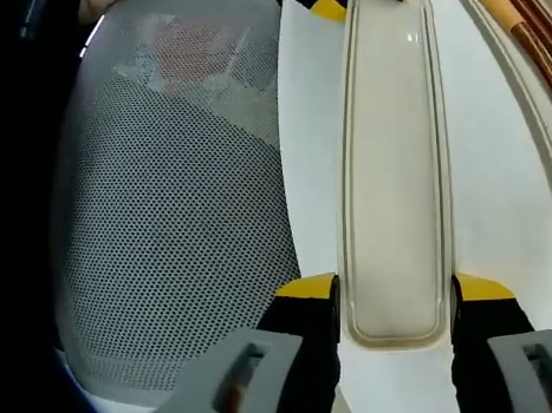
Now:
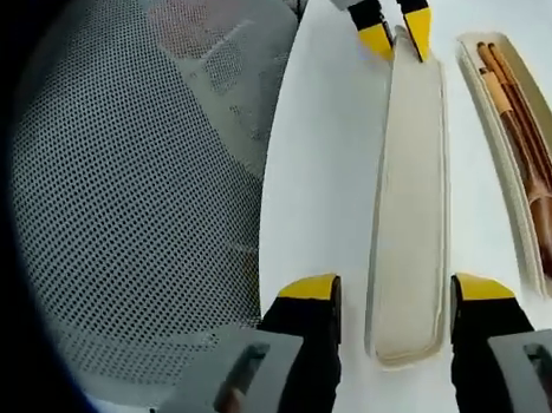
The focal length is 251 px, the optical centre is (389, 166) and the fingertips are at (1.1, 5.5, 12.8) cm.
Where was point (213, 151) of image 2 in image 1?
[247, 157]
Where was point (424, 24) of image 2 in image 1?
out of view
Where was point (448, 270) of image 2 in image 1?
[451, 259]
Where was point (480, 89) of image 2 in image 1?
[476, 5]
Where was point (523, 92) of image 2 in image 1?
out of view
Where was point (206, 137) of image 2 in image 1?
[238, 147]
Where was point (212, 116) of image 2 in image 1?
[248, 121]
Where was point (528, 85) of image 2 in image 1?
out of view
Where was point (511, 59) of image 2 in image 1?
out of view
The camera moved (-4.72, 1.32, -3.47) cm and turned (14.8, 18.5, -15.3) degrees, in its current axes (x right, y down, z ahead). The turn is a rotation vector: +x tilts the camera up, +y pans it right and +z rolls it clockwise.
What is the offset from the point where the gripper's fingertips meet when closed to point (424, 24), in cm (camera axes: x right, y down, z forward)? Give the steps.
Same point in image 1: out of view, so can't triangulate
Estimated depth ≈ 17.2 cm
Right of the camera ≈ 2.7 cm
Down from the camera ≈ -11.2 cm
Offset = (right, down, depth) - fingertips = (2.7, -11.2, 17.2) - (1.1, 5.5, 12.8) = (1.6, -16.7, 4.4) cm
Would the fingertips close on that exact spot? no
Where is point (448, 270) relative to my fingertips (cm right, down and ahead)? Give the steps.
Same point in image 1: (451, 259)
Lens distortion: small
Without the rotation = (451, 259) rotated by (-14.8, -18.5, 15.3) degrees = (332, 345)
Disparity in x = 332 - 448 = -116 px
Pixels from centre = 332 - 389 = -57 px
Depth = (focal length * move right - pixels from centre * move ahead) / disparity = (251 * (-4.72) - (-57) * (-3.47)) / (-116) = (-1184.72 - 197.79) / (-116) = -1382.51 / (-116) = 11.9 cm
Right of the camera ≈ 3.1 cm
Down from the camera ≈ 5.4 cm
Offset = (right, down, depth) - fingertips = (3.1, 5.4, 11.9) - (1.1, 5.5, 12.8) = (2.0, -0.1, -0.9) cm
Would the fingertips close on that exact spot? yes
